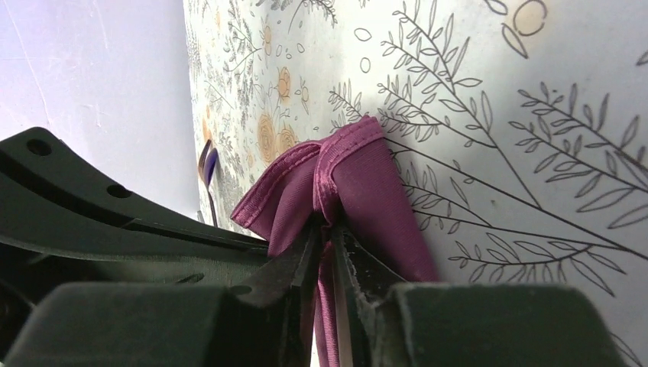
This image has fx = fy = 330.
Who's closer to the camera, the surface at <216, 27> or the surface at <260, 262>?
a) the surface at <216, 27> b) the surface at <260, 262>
b

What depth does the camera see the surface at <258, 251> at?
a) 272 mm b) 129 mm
b

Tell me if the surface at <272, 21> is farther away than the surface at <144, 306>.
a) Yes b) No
a

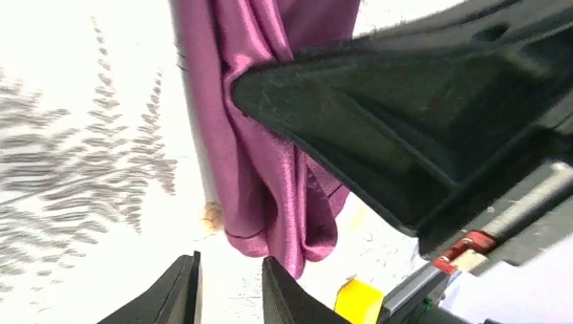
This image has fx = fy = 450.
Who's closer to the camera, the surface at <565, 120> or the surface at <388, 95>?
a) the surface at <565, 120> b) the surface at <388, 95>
a

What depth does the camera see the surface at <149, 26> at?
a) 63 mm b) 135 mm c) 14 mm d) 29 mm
b

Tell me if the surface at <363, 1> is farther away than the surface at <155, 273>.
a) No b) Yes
b

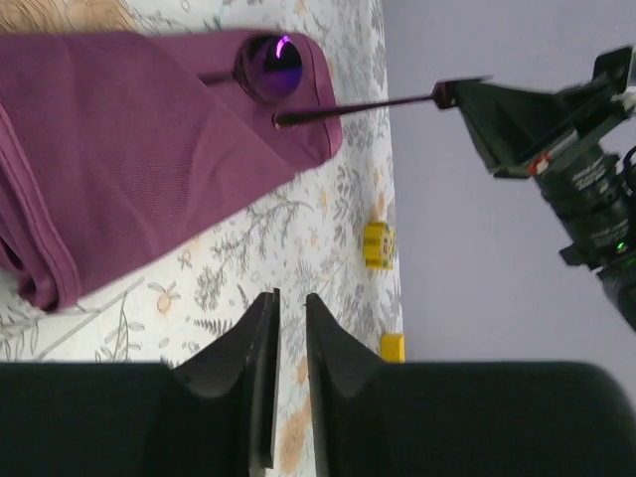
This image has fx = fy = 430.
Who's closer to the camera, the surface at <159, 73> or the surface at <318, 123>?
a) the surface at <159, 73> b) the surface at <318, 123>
a

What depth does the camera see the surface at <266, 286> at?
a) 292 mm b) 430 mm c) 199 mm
a

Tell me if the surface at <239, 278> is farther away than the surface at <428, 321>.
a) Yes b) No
b

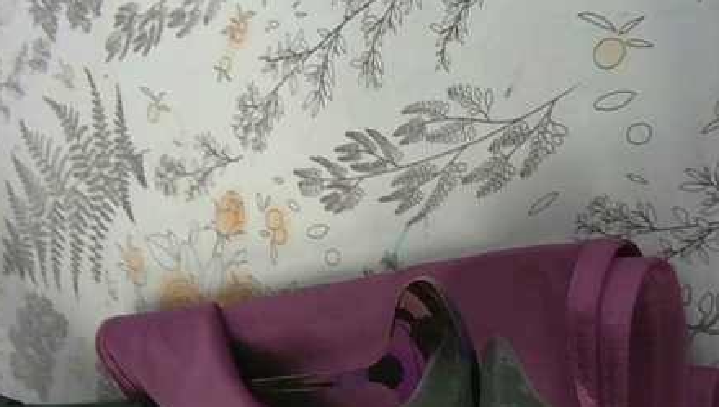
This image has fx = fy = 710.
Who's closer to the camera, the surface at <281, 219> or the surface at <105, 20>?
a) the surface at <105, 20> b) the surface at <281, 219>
b

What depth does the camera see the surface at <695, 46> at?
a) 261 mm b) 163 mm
b

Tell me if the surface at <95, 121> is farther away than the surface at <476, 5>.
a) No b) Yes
b

